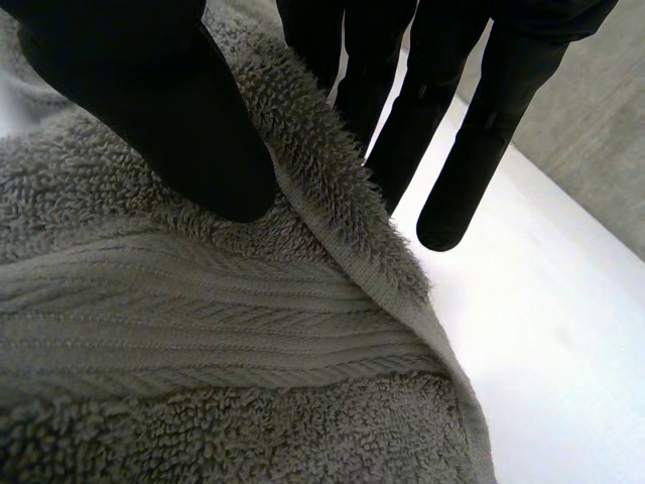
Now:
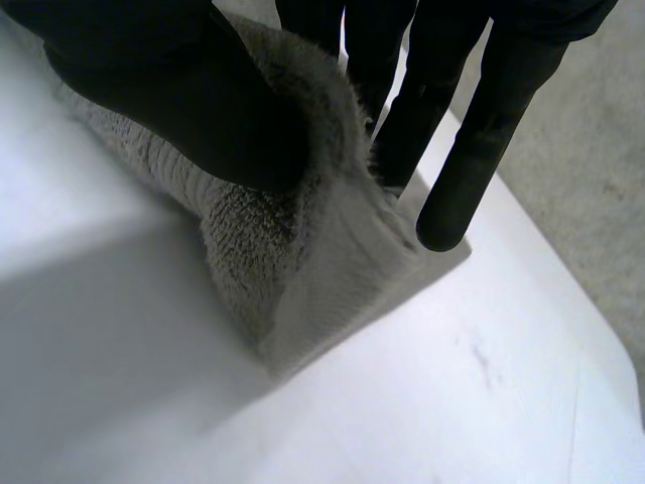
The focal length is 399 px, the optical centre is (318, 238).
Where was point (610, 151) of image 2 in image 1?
out of view
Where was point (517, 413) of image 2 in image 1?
out of view
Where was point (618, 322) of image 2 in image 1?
out of view
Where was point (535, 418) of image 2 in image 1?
out of view
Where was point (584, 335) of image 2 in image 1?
out of view
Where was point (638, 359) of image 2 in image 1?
out of view
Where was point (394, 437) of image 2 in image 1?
out of view
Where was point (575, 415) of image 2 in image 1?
out of view
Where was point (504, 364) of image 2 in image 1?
out of view
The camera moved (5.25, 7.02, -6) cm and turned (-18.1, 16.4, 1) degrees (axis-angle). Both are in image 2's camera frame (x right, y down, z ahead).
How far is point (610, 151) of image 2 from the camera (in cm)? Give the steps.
In image 1: out of view, so can't triangulate
Depth by eye: about 53.2 cm
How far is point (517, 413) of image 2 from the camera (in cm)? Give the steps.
In image 1: out of view, so can't triangulate
Depth by eye: about 29.7 cm
